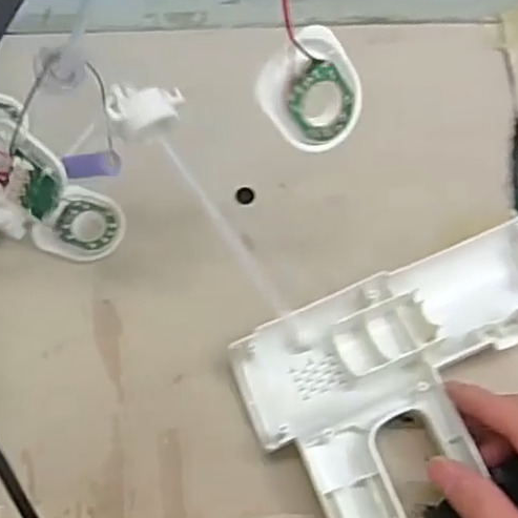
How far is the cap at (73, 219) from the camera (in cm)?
46.2
